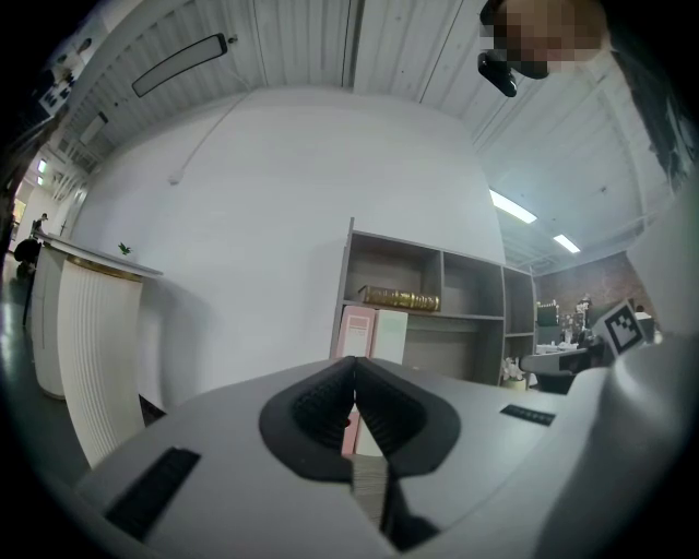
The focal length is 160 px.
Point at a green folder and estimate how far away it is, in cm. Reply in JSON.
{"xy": [392, 336], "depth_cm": 30.6}
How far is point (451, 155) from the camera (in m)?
0.85
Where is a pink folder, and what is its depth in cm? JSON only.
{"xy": [357, 334], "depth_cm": 30.6}
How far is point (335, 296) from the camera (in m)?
0.58
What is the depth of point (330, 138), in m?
0.75
